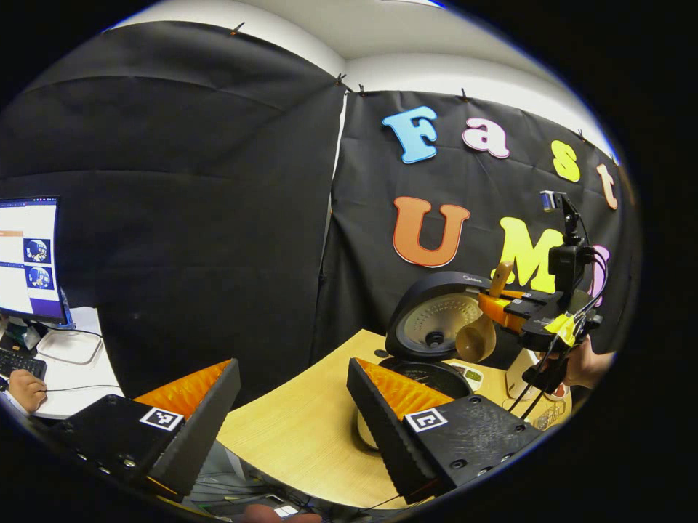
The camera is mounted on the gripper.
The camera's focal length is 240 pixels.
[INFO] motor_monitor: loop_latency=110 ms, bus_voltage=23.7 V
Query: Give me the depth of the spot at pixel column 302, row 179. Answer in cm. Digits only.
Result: 88.0
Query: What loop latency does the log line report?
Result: The log line reports a loop latency of 110 ms.
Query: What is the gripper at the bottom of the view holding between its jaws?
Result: Nothing, its jaws are empty.
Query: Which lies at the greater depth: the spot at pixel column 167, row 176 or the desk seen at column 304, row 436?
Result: spot at pixel column 167, row 176
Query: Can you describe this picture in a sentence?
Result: A fisheye view past two black and orange gripper jaws shows a wooden table with an open cooker, a second hand-held gripper, and black curtains with colourful letters on them.
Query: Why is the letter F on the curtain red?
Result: The letter F is blue, not red.
